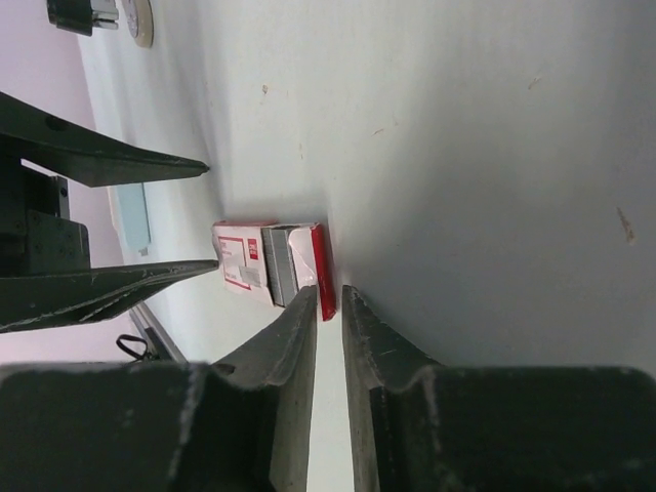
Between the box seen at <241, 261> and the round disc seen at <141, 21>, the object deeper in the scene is the round disc.
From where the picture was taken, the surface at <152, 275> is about 21 cm away.
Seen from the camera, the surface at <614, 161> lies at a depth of 7 cm.
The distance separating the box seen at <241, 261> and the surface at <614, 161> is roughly 16 cm.
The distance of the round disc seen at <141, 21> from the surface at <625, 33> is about 30 cm.
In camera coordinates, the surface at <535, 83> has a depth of 8 cm.
